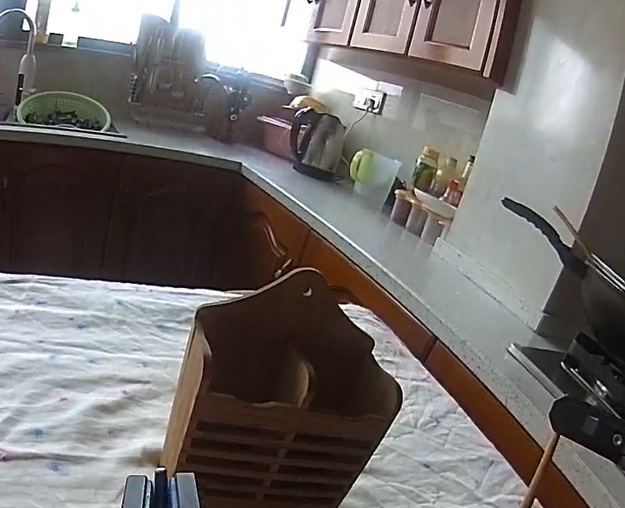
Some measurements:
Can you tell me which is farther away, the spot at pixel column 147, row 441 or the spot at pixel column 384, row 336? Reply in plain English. The more distant is the spot at pixel column 384, row 336.
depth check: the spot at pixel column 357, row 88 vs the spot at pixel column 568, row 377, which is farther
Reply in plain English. The more distant is the spot at pixel column 357, row 88.
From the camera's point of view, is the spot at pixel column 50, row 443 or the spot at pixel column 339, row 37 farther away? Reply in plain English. The spot at pixel column 339, row 37, it's more distant.
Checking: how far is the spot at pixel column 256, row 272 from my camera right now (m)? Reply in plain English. It's roughly 1.376 m from the lens.
